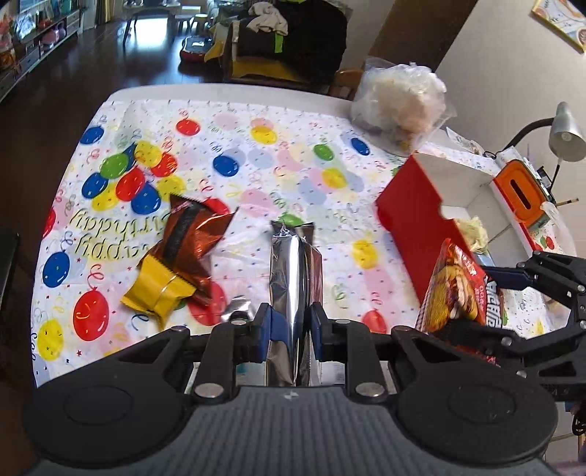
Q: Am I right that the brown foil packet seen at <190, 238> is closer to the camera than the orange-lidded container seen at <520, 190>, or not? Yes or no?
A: Yes
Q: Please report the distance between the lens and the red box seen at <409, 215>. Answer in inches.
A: 14.2
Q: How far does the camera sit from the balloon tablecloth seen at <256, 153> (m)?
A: 0.408
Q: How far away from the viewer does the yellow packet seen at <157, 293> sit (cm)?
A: 22.6
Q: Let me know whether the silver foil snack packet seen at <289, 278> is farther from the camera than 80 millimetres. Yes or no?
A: Yes
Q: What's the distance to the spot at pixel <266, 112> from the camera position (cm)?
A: 48.3
